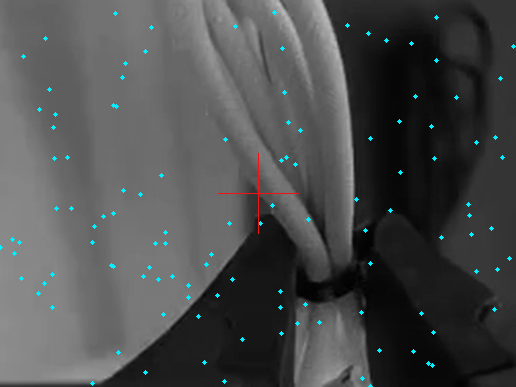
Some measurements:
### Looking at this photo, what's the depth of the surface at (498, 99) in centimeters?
24.9

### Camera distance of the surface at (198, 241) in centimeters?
21.6

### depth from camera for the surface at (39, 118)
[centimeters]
18.8

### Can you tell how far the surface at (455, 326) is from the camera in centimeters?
7.1

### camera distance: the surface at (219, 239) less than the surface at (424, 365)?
No

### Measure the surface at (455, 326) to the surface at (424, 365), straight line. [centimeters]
0.7

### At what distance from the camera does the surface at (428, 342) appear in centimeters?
7.3

